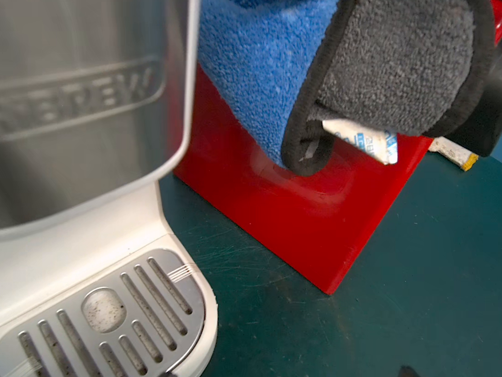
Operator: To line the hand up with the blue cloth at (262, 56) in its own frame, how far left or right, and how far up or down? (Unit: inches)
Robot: Move the gripper 0.4 in to the left and 2.9 in up.
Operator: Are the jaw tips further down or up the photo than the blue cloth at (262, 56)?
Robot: In the photo, the jaw tips appear further down.
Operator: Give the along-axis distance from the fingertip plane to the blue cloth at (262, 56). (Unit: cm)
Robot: It's 6.8 cm.
